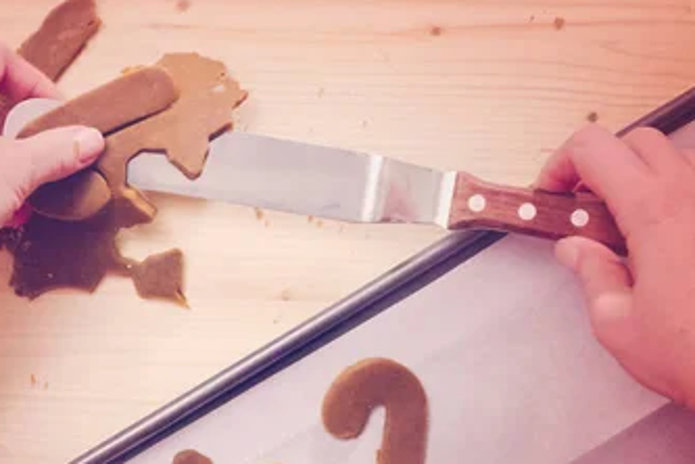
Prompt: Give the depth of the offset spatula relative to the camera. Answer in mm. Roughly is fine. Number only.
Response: 587

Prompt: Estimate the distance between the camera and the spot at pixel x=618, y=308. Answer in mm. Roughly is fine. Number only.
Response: 563

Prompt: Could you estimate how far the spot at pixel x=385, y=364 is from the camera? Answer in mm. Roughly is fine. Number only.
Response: 597

